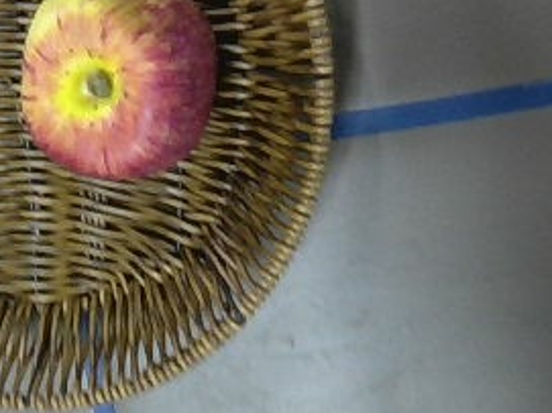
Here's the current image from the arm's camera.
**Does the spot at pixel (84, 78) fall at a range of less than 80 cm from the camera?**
yep

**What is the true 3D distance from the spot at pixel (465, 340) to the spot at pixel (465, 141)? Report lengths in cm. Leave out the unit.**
8.2

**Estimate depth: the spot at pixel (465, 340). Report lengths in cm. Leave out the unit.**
39.2

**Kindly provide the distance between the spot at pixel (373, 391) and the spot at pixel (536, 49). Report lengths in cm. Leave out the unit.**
15.2

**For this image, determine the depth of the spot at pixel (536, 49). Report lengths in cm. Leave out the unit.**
36.3

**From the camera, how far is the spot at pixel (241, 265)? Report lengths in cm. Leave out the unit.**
37.0

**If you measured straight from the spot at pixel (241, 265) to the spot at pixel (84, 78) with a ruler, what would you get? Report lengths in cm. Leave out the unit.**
9.7

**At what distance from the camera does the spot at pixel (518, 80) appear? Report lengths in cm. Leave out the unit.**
36.7

